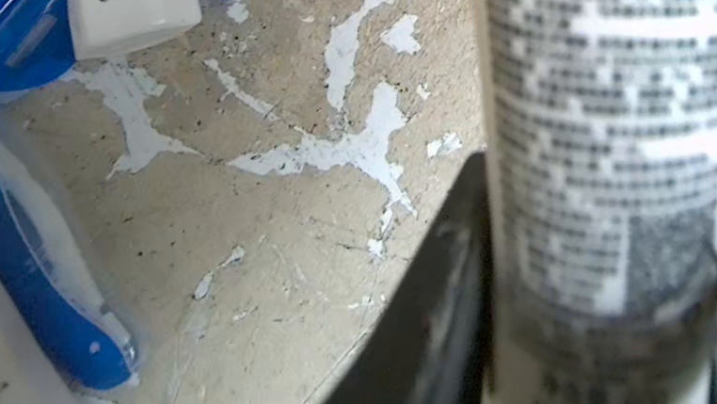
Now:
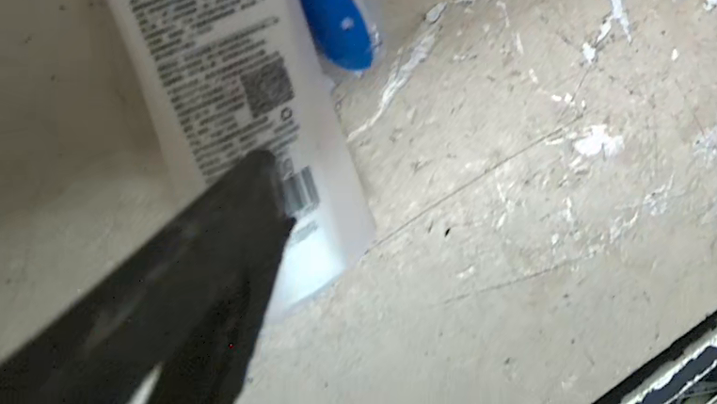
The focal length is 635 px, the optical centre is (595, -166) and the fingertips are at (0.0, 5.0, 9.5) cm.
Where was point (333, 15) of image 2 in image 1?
[79, 345]
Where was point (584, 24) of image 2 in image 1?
[364, 222]
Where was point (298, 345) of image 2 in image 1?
out of view
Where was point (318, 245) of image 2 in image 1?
out of view
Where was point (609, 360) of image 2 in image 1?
out of view
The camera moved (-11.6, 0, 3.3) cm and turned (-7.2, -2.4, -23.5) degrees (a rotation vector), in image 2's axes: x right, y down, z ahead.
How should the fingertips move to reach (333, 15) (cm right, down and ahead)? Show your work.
Match in image 1: (79, 345)
Lens distortion: small
Corrected for the turn = (79, 345) rotated by (7.2, 2.4, 23.5) degrees = (24, 2)
Disparity in x = 24 - 333 = -309 px
Pixels from centre = 24 - 595 = -571 px
Depth = (focal length * move right - pixels from centre * move ahead) / disparity = (635 * (-11.6) - (-571) * 3.3) / (-309) = (-7366 - (-1884.3)) / (-309) = -5481.7 / (-309) = 17.7 cm
Right of the camera ≈ -7.3 cm
Down from the camera ≈ 4.8 cm
Offset = (right, down, depth) - fingertips = (-7.3, 4.8, 17.7) - (0.0, 5.0, 9.5) = (-7.3, -0.2, 8.2) cm
Is that point where the fingertips would close? no
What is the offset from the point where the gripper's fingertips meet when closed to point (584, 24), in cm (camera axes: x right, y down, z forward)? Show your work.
Match in image 1: (364, 222)
Lens distortion: small
Corrected for the turn = (364, 222) rotated by (7.2, 2.4, 23.5) degrees = (295, 9)
Disparity in x = 295 - 584 = -289 px
Pixels from centre = 295 - 595 = -300 px
Depth = (focal length * move right - pixels from centre * move ahead) / disparity = (635 * (-11.6) - (-300) * 3.3) / (-289) = (-7366 - (-990)) / (-289) = -6376 / (-289) = 22.1 cm
Right of the camera ≈ -0.4 cm
Down from the camera ≈ 6.2 cm
Offset = (right, down, depth) - fingertips = (-0.4, 6.2, 22.1) - (0.0, 5.0, 9.5) = (-0.4, 1.2, 12.6) cm
Is that point where the fingertips would close? no
